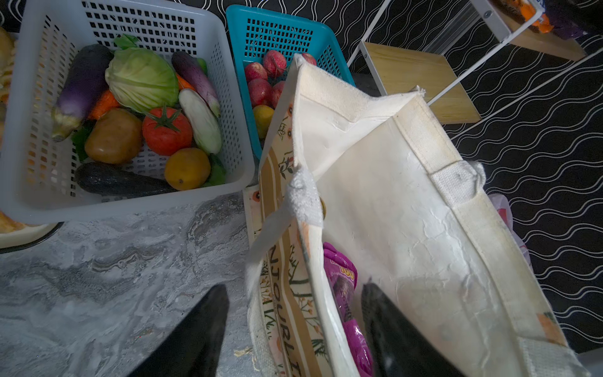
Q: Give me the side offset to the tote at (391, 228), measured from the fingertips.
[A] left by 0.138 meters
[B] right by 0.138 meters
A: [B] right by 0.138 meters
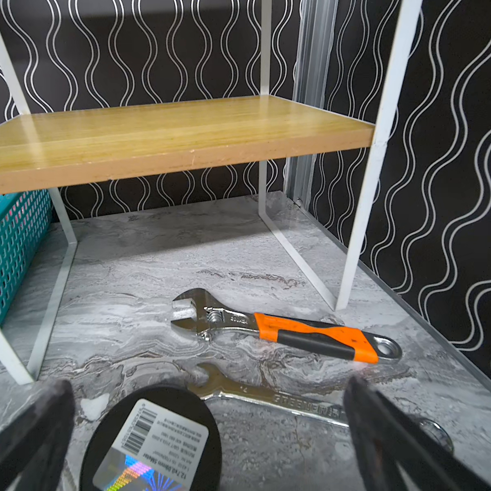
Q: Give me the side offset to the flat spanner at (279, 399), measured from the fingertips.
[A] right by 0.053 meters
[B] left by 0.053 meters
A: [A] right by 0.053 meters
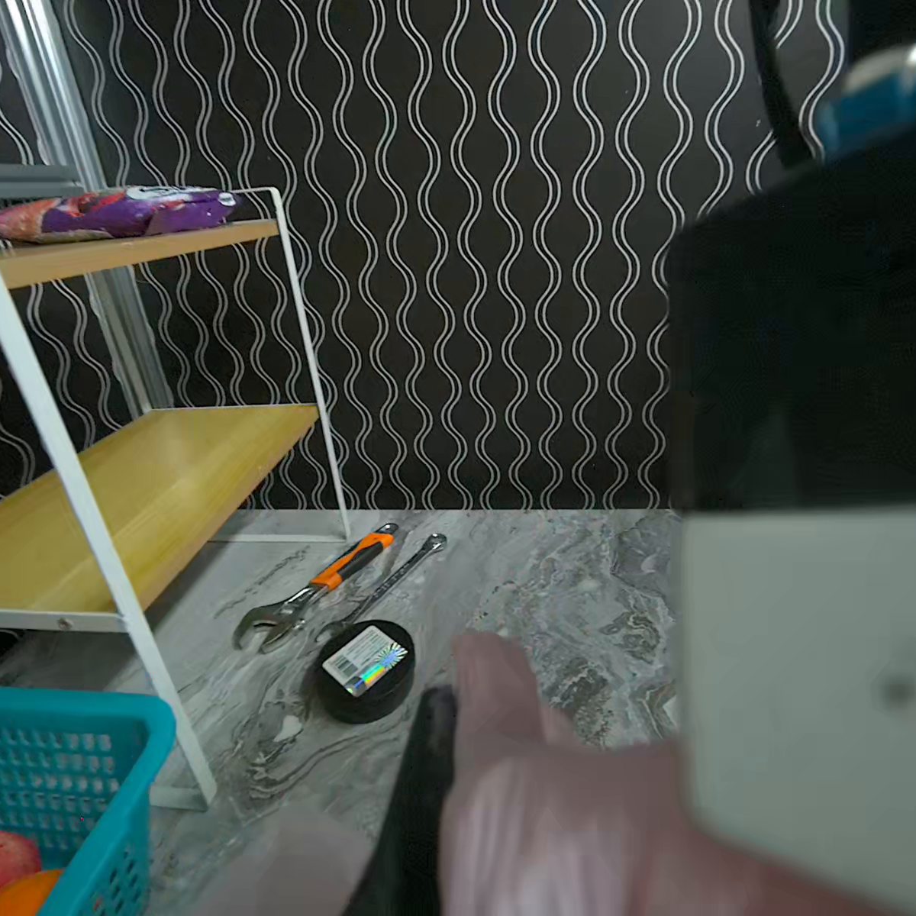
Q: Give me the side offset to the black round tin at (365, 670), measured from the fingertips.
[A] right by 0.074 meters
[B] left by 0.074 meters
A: [B] left by 0.074 meters
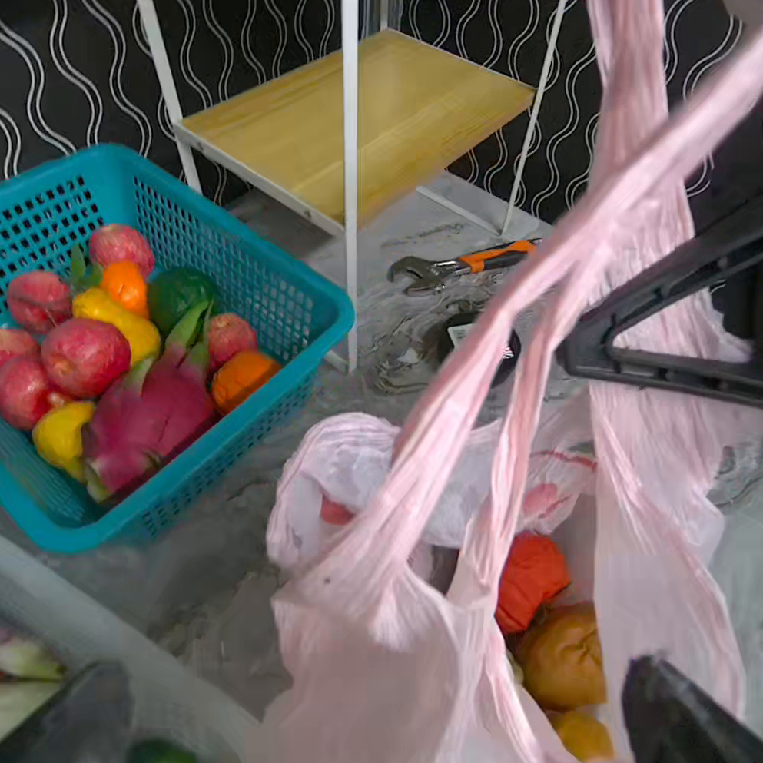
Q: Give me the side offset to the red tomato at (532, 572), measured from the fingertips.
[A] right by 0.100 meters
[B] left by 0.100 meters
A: [A] right by 0.100 meters
